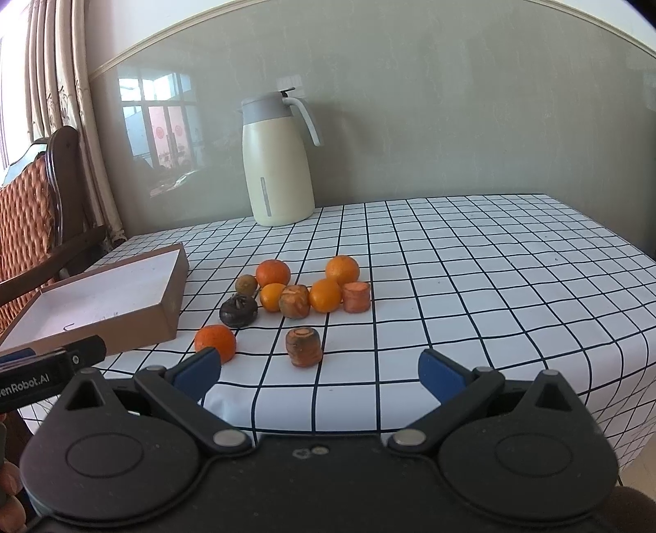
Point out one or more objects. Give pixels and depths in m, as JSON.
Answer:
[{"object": "counter", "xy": [472, 263], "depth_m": 0.367}, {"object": "box", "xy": [170, 306], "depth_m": 0.327}]

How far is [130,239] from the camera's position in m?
0.75

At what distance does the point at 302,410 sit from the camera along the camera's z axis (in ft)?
0.69

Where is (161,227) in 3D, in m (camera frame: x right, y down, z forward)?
(-0.462, -0.149, 0.796)

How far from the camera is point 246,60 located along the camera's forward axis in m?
0.57

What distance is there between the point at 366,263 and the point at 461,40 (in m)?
0.59

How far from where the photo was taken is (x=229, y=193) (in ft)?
2.39

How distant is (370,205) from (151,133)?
24.13 inches

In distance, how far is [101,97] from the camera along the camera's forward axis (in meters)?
0.62

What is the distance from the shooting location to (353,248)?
18.22 inches

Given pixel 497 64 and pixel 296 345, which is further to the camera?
pixel 497 64

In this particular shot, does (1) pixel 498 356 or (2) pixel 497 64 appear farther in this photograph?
(2) pixel 497 64

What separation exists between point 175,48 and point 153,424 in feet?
2.86

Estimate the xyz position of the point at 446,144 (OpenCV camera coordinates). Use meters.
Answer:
(0.287, -0.306, 0.614)

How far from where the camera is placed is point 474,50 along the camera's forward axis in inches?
19.41

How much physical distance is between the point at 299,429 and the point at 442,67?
2.391ft

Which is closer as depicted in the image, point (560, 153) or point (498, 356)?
point (498, 356)

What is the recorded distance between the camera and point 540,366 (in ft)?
0.64
